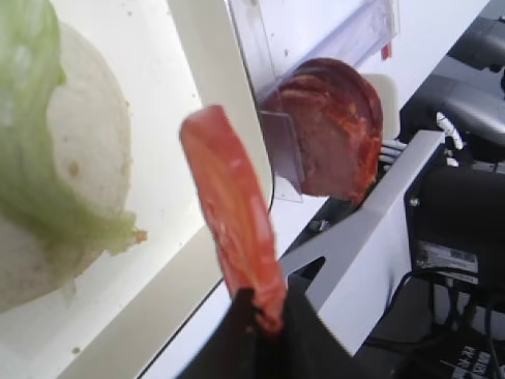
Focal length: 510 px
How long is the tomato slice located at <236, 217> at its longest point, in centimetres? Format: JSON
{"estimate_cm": 5.1}
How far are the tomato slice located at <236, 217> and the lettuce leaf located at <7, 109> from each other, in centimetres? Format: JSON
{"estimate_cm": 7.4}
